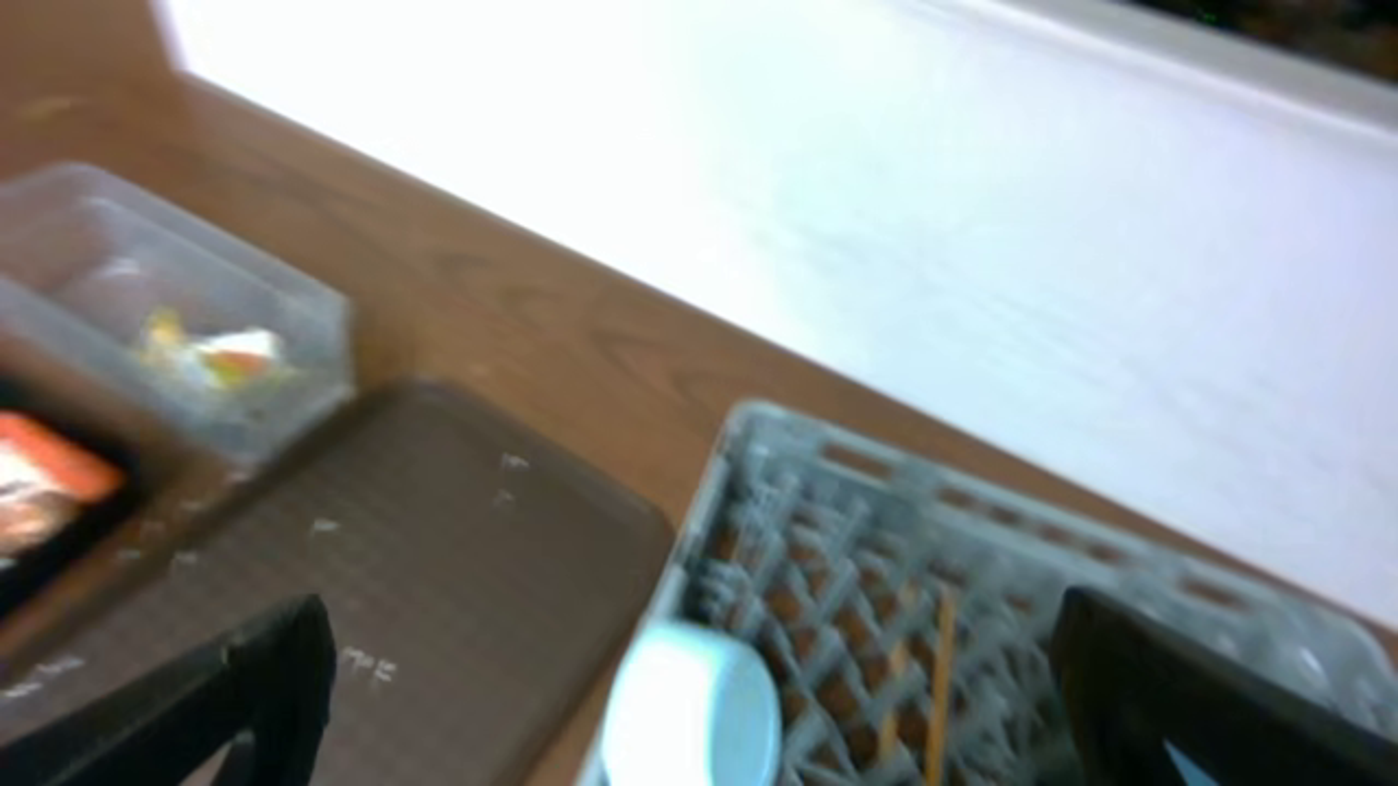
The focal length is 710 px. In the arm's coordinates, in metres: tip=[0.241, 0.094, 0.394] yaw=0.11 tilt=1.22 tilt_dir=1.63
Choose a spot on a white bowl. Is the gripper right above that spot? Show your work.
White bowl: pixel (691, 723)
Where the gripper would land: below the picture
Gap right in the picture ≈ 0.039 m
Gap up in the picture ≈ 0.095 m
Picture right, in the arm's axes = (cos(yaw), sin(yaw)) = (cos(0.11), sin(0.11)) = (0.994, 0.110)
Picture up, in the arm's axes = (-sin(yaw), cos(yaw)) = (-0.110, 0.994)
Move = gap right × picture right + gap up × picture up = 0.039 × (0.994, 0.110) + 0.095 × (-0.110, 0.994) = (0.028, 0.099) m
New position = tip + move = (0.241, 0.094) + (0.028, 0.099) = (0.269, 0.193) m
Distance to move = √(0.028² + 0.099²) = 0.103 m
Lined up (within 0.02 m)? 0.103 ≥ 0.02, so no
